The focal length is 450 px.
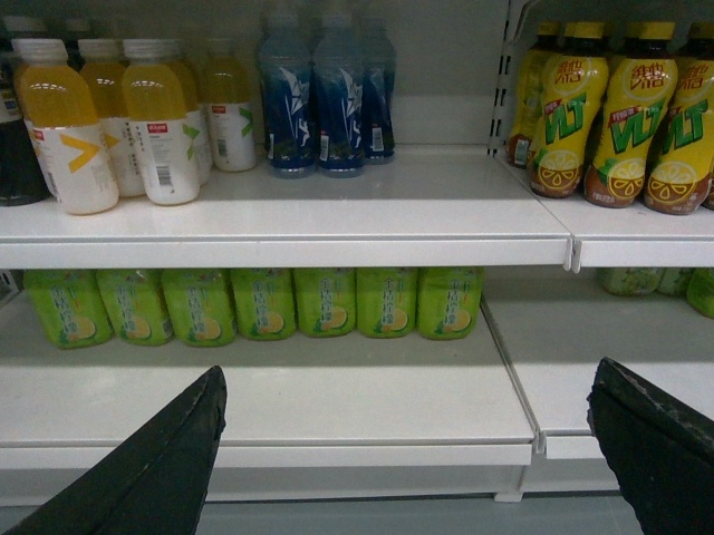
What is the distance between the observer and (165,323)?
0.701 m

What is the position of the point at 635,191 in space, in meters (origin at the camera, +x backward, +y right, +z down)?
(-0.538, 0.328, -0.101)

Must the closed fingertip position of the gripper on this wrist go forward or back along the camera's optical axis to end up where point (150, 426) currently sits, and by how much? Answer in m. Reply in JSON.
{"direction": "back", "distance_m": 0.022}

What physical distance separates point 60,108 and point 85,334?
14.83 inches

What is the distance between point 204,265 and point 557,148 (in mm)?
443

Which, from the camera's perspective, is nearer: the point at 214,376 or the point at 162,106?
the point at 214,376

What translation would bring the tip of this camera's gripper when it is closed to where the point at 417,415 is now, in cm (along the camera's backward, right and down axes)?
(-50.6, 6.3, 17.1)

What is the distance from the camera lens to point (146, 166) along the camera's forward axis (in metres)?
0.521

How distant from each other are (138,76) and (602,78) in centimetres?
52.1

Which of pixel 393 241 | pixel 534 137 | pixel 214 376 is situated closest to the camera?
pixel 214 376

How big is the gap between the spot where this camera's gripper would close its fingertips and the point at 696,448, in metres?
0.054

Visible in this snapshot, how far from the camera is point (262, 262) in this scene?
0.480 m

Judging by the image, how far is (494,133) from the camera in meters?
0.762

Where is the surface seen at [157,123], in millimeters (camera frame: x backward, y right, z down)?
(-497, -232, -169)

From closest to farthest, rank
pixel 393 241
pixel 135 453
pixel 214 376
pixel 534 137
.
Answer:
pixel 135 453 < pixel 214 376 < pixel 393 241 < pixel 534 137

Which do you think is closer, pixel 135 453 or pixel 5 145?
pixel 135 453

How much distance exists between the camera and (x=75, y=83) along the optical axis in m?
0.470

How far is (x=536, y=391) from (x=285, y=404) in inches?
14.04

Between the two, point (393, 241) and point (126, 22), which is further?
point (126, 22)

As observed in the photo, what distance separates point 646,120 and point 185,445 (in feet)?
1.903

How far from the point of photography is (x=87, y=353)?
2.300ft

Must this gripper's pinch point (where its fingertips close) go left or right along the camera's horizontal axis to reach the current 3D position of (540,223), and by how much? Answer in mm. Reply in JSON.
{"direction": "right", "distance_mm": 191}

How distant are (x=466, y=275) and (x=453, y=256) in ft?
0.632

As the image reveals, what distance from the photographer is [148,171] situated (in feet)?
1.715

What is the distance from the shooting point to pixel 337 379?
0.657 metres

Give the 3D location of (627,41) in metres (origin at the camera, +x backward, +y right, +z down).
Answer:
(-0.494, 0.293, -0.260)

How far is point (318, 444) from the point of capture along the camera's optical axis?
0.577 meters
